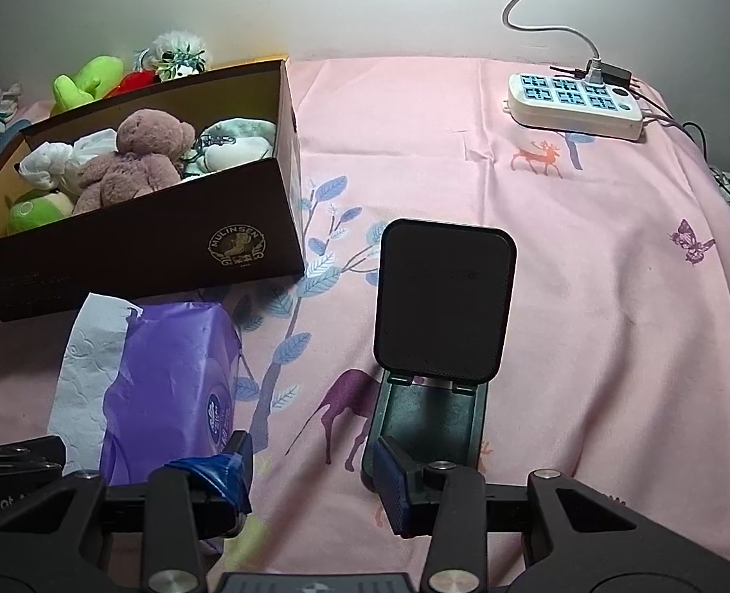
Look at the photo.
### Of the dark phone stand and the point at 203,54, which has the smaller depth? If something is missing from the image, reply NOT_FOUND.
Should be the dark phone stand.

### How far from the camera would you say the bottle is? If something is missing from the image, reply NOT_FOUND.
NOT_FOUND

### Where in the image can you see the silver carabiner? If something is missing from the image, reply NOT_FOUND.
NOT_FOUND

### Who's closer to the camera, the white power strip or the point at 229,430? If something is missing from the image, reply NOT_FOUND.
The point at 229,430 sits closer.

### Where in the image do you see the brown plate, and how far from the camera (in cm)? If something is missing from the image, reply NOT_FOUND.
NOT_FOUND

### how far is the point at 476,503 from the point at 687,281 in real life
roughly 40.1 centimetres

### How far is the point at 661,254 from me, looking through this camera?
Somewhere near 38.6 centimetres.

